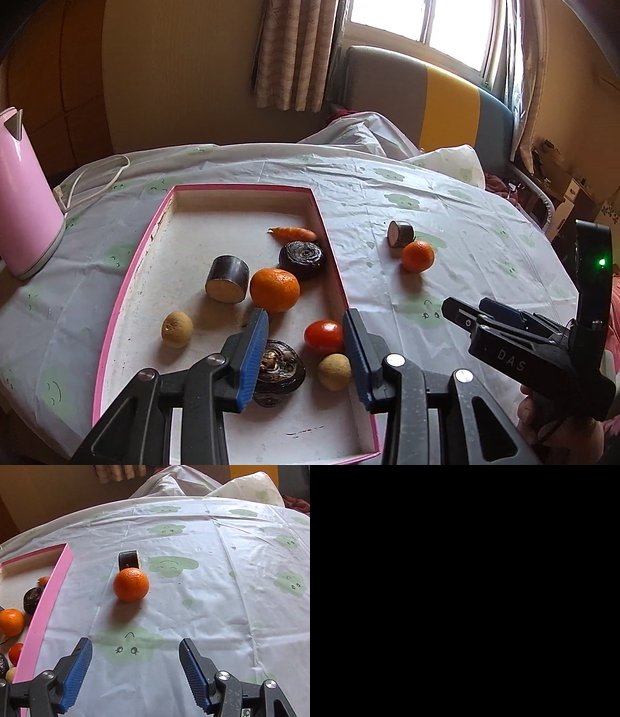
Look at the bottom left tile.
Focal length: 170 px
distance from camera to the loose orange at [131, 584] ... 0.177 meters.
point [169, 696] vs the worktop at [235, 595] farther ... The worktop at [235, 595].
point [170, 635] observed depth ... 0.163 meters.
